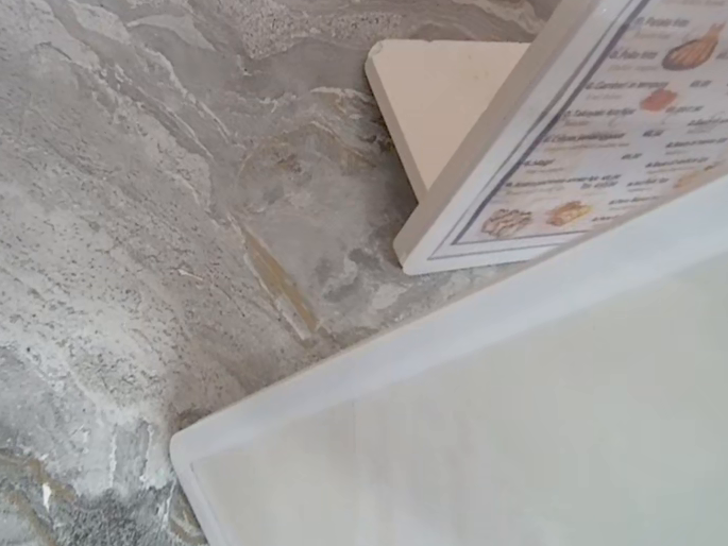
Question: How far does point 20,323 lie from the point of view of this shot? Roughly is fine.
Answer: roughly 237 mm

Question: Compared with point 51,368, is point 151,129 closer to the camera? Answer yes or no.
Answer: no

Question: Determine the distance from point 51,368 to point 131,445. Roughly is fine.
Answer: roughly 38 mm

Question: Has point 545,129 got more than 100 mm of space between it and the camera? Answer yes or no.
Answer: yes

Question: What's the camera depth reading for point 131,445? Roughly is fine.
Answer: roughly 246 mm

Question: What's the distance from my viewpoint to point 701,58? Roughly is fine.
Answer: roughly 251 mm

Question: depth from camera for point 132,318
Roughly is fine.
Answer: roughly 257 mm

